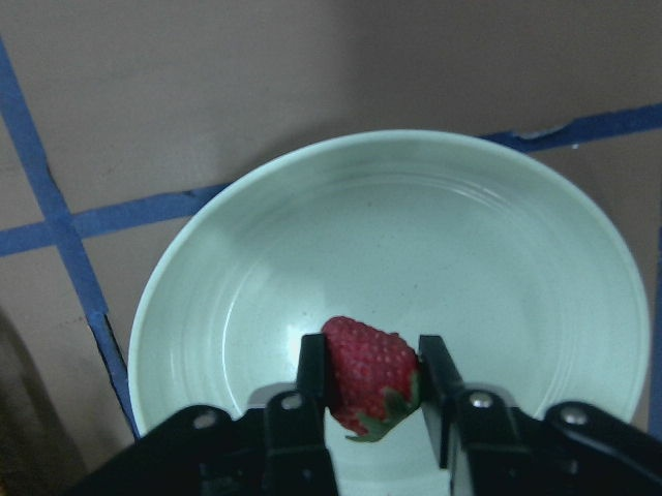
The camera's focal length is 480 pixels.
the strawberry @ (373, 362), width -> 0.025 metres.
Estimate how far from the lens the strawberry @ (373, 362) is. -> 0.141 metres.
